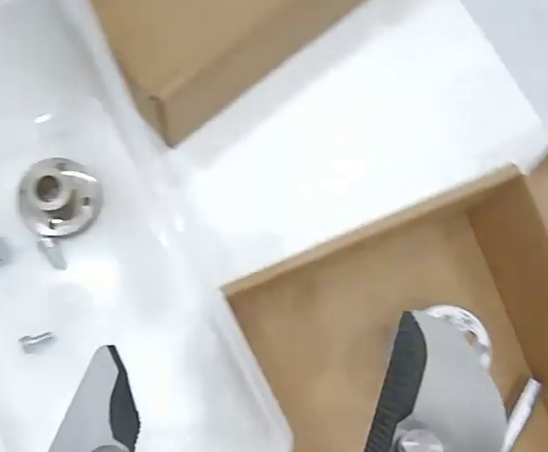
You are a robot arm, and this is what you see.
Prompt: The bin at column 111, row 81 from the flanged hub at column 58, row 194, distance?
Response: Approx. 10.2 cm

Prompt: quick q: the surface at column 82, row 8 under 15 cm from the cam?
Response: Nope

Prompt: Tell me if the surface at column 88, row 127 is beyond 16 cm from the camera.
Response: Yep

